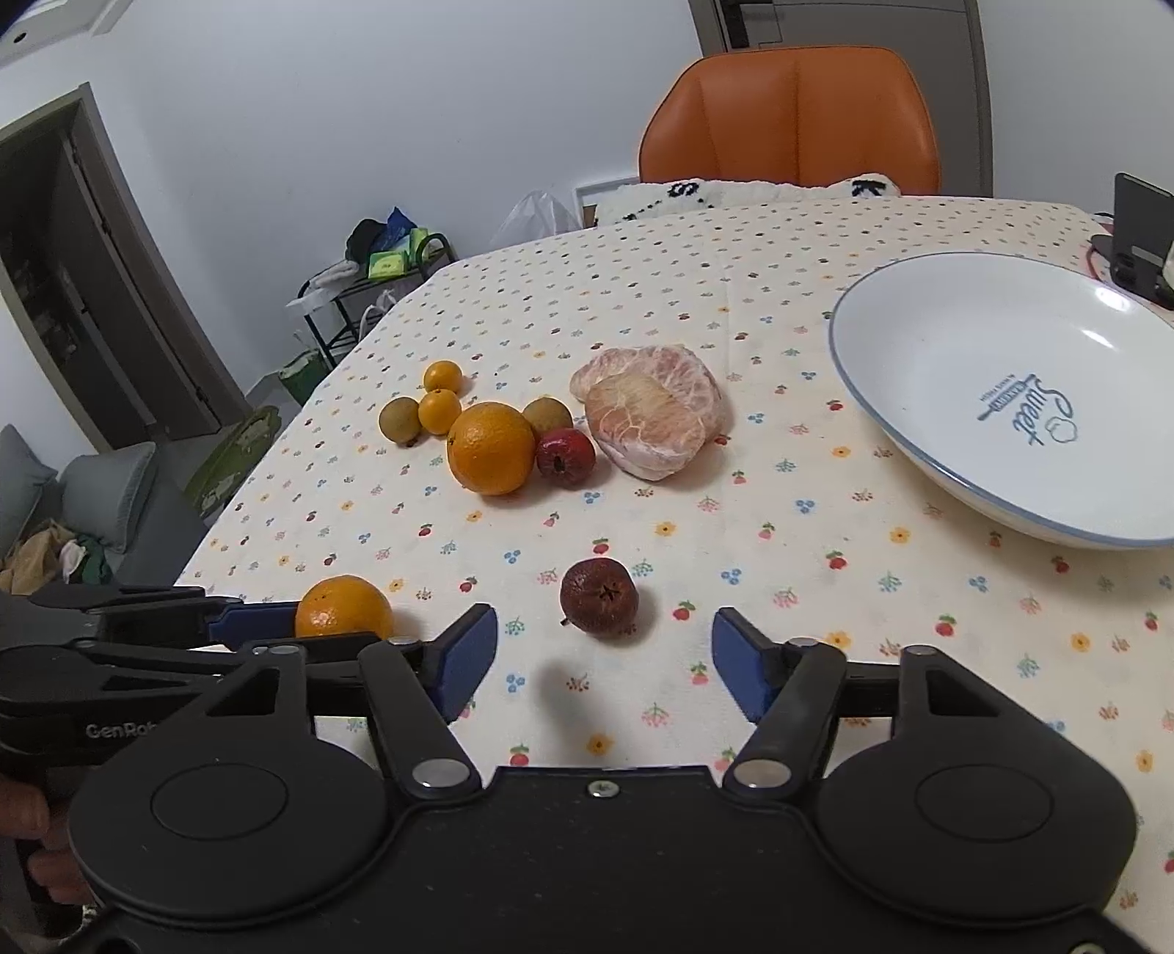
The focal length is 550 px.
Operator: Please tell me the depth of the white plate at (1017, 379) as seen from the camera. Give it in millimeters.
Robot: Maybe 208 mm.
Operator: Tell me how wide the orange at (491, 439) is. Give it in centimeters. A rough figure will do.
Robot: 4 cm
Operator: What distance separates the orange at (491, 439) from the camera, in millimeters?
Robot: I'd say 230 mm.
